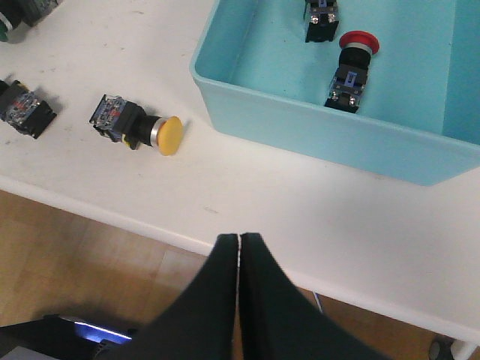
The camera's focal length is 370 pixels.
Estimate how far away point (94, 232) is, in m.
1.115
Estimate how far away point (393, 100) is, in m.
0.390
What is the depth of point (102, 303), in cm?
104.4
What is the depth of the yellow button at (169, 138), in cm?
36.1
